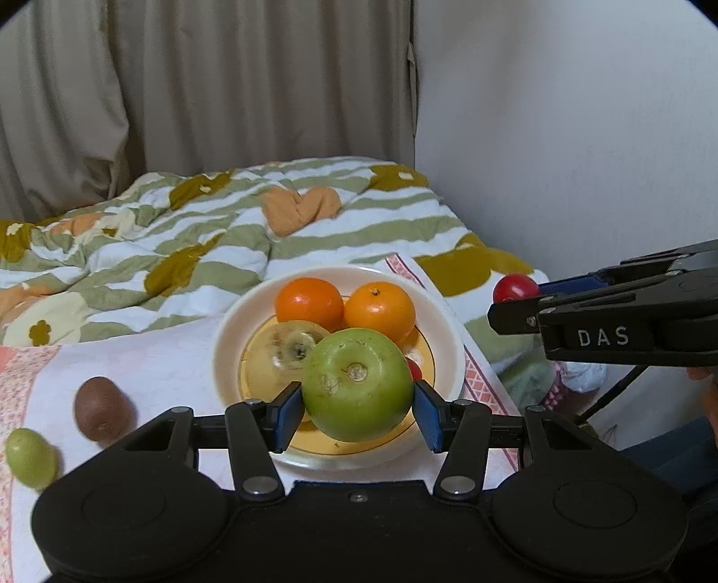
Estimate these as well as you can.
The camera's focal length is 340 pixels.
After turning this image 90 degrees to the left, is the kiwi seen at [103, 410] in the top or bottom half?
bottom

In a camera frame with z pointing forward, is the z-offset from the green apple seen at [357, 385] to the kiwi positive or negative?
positive

A sideways reach starts at the green apple and ends at the kiwi. Which image direction is that, left or right?
left

If both were identical tools, which would look larger to this wrist camera, the green apple or the kiwi?
the green apple

